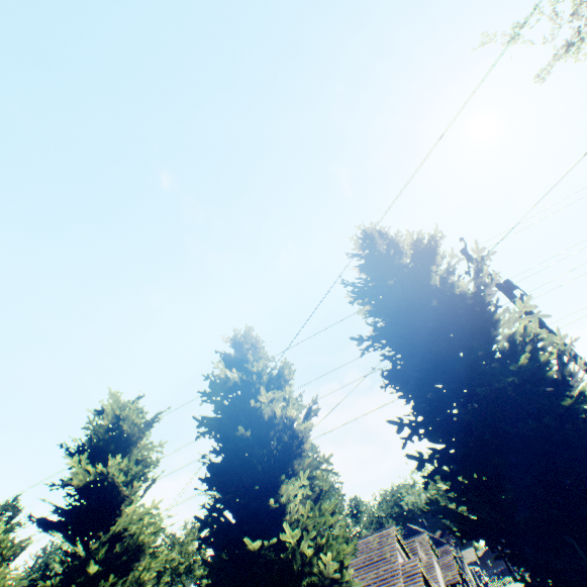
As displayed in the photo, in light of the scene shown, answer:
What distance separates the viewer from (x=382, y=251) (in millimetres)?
10307

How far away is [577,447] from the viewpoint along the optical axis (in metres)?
4.87

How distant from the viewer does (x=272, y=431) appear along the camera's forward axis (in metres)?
8.03

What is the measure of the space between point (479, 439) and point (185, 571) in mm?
86777

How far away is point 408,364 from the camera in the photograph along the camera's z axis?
834 centimetres

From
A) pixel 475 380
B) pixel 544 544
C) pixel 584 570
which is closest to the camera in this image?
pixel 584 570

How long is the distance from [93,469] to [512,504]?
1040 cm

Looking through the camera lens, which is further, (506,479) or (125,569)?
(125,569)

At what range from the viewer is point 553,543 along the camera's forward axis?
5231mm

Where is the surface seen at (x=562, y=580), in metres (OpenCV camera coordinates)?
(4.42, 4.73, 5.47)

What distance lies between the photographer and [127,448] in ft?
36.3

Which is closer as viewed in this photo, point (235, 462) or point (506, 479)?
point (506, 479)

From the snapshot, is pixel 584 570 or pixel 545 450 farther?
pixel 545 450

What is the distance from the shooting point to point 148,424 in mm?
12324

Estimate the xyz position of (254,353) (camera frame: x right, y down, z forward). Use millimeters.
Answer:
(-1347, 2038, 11071)

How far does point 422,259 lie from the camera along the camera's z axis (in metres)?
8.03

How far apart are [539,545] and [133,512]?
9986mm

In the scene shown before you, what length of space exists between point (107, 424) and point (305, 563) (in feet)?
25.4

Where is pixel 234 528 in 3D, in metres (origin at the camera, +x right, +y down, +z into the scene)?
(-1.18, 4.75, 6.62)

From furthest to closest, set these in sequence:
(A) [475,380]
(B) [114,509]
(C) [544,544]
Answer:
(B) [114,509] → (A) [475,380] → (C) [544,544]

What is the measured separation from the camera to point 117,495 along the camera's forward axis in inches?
385

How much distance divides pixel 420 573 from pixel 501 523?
75.4ft

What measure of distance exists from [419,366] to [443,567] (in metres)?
43.0
